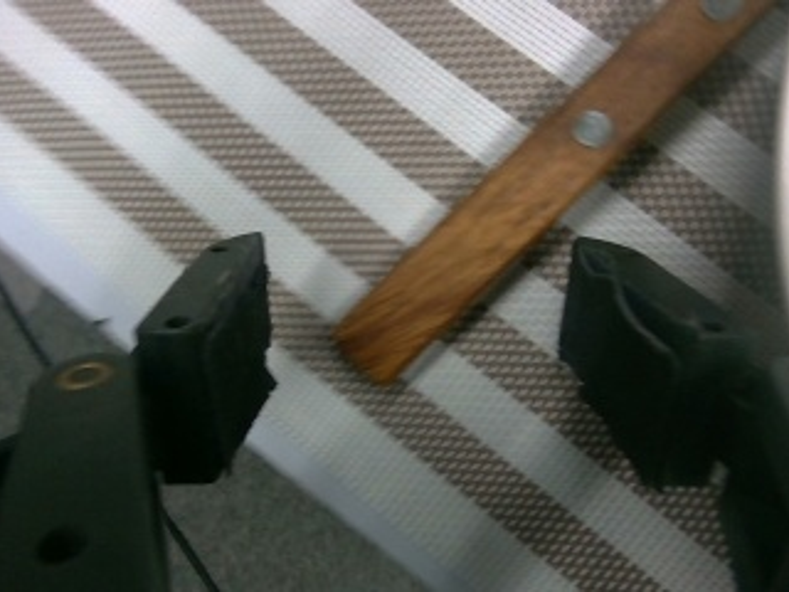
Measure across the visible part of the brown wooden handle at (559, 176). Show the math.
Actual size ≈ 1.4 cm
Endpoints: (524, 141), (578, 196)
Size in pixels = √((578 − 524)² + (196 − 141)²) = 77 px
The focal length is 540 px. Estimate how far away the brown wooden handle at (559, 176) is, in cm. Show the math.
Distance from the camera = focal length × actual size ÷ size in pixels = 540 × 1.4 ÷ 77 = 9.8 cm
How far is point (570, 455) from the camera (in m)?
0.108
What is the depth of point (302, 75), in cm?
11.7
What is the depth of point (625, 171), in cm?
10.7
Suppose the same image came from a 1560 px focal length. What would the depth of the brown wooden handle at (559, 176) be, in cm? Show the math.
Distance from the camera = focal length × actual size ÷ size in pixels = 1560 × 1.4 ÷ 77 = 28.4 cm
